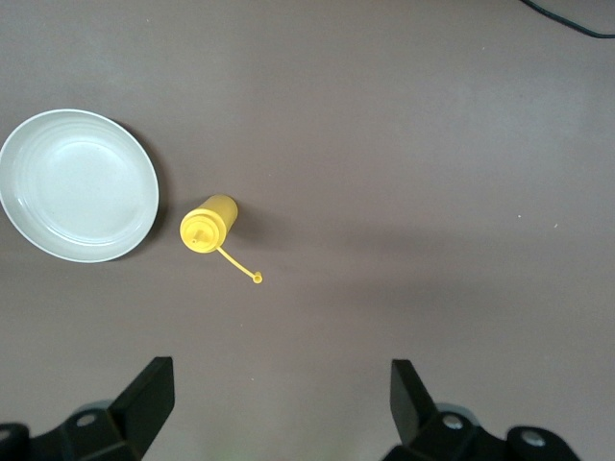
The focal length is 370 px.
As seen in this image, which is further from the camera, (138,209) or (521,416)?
(521,416)

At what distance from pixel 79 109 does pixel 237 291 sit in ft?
1.058

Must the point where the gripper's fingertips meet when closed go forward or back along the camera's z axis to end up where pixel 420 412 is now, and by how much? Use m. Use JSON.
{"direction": "back", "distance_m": 0.050}

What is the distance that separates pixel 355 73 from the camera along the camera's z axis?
0.496 m

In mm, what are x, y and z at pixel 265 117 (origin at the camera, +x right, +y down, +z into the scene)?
(-59, -154, 498)

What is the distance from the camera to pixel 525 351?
62.0cm

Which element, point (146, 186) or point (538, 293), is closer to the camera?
point (146, 186)

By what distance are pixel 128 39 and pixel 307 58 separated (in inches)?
8.91

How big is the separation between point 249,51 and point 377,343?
466 mm

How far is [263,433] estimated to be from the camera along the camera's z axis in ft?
2.019

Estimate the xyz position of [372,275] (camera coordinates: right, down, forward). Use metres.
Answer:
(0.094, 0.065, 0.565)

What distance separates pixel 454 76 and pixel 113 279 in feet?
1.833

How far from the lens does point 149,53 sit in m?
0.469

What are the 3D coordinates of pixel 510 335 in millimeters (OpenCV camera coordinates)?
(332, 171, 611)

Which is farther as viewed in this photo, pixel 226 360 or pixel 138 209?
pixel 226 360

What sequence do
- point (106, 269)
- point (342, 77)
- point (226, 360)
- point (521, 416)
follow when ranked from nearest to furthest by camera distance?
point (342, 77)
point (106, 269)
point (226, 360)
point (521, 416)

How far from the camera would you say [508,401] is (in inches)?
25.26

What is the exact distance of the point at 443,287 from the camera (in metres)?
0.580

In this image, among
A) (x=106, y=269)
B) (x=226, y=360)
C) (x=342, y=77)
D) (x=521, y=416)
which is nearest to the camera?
(x=342, y=77)

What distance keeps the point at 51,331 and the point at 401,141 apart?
58.0cm

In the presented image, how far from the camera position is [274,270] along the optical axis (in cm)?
54.9

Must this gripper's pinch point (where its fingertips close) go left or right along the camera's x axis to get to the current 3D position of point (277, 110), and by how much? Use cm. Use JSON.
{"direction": "left", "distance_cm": 3.3}

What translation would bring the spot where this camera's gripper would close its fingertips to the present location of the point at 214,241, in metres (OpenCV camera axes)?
(-0.087, -0.050, 0.217)

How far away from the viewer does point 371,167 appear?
0.526 m

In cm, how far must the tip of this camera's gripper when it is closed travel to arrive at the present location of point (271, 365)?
45.2

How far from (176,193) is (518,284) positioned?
541 millimetres

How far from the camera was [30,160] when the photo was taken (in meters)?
0.476
